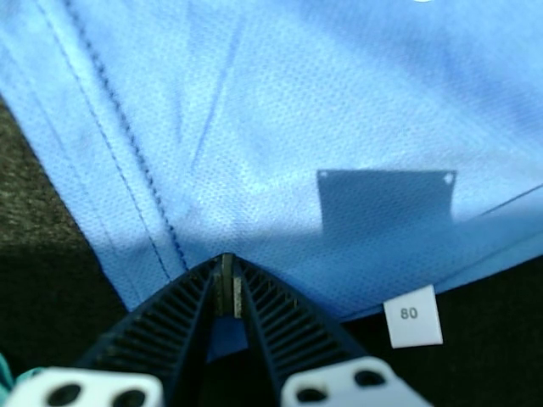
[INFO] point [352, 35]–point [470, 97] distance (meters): 0.042
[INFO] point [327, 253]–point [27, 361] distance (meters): 0.116
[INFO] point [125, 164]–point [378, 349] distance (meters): 0.110
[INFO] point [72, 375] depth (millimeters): 72
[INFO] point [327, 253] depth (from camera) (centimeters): 13.0
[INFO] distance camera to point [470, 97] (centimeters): 12.2
